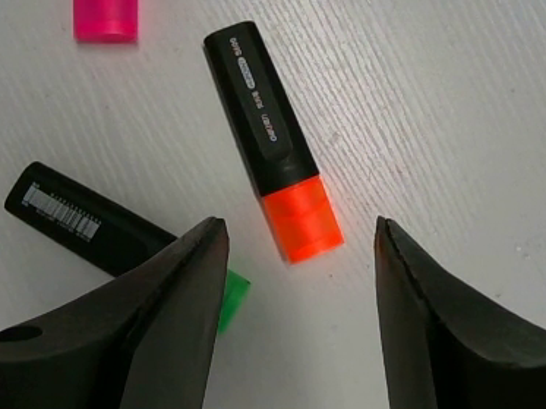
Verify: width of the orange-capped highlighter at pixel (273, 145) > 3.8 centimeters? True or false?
False.
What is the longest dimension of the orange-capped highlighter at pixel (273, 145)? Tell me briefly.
It comes to about 10.4 centimeters.
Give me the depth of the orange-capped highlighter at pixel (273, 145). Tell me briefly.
Close to 24.3 centimeters.
